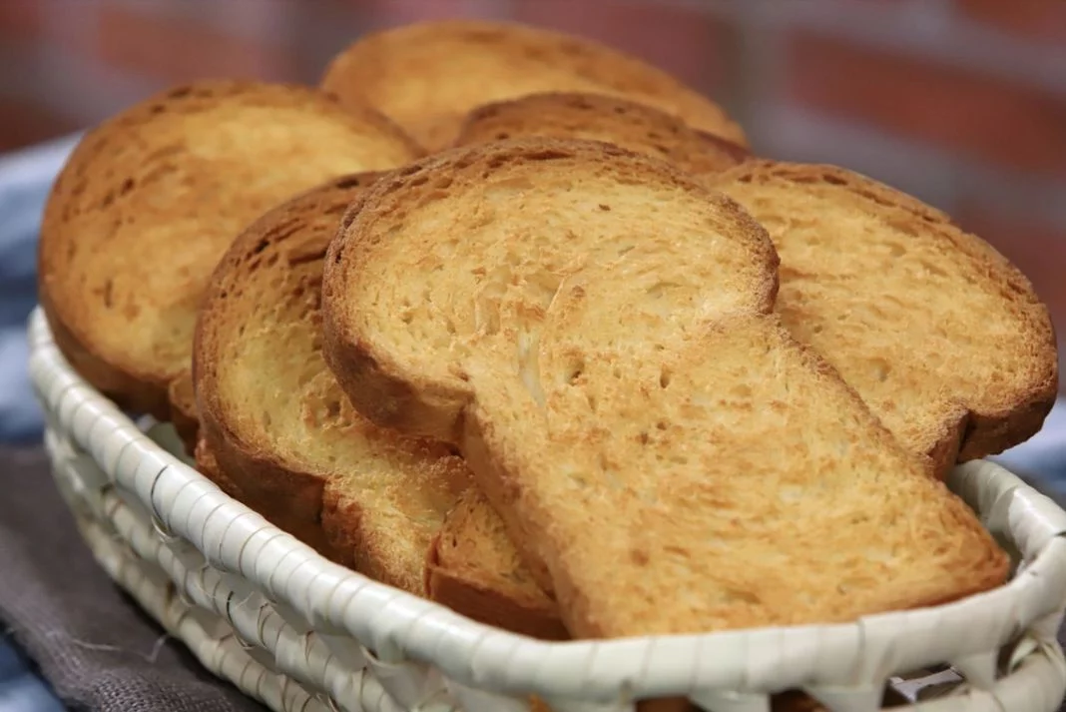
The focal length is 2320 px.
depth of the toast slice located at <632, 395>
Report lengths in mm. Approx. 364 mm.
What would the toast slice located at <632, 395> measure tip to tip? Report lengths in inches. Approx. 4.3 in.
